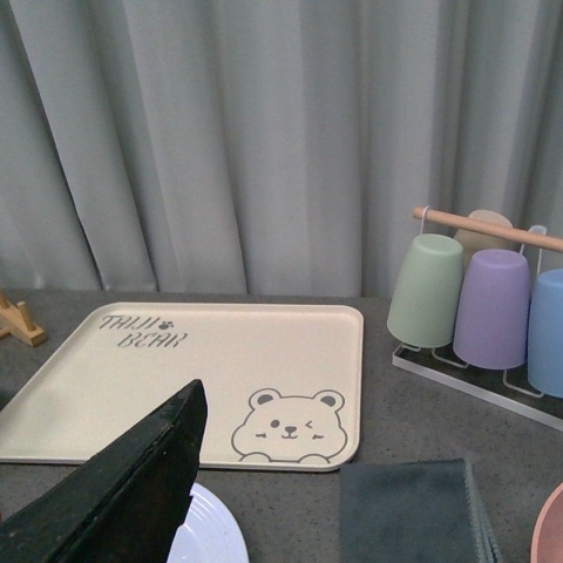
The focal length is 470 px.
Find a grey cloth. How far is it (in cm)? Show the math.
Position in the image: (408, 513)
Edge pixels: (340, 511), (485, 511)
Span in pixels = 485 - 340 = 145 px
True span ≈ 12.0 cm
Depth = focal length · true span / span in pixels = 470 · 12.0 / 145 = 38.9 cm
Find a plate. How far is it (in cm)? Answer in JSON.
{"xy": [210, 536], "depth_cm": 35.2}
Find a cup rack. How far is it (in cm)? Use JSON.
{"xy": [507, 389], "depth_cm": 51.2}
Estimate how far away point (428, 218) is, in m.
0.531
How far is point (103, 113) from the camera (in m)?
0.587
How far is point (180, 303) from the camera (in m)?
0.694
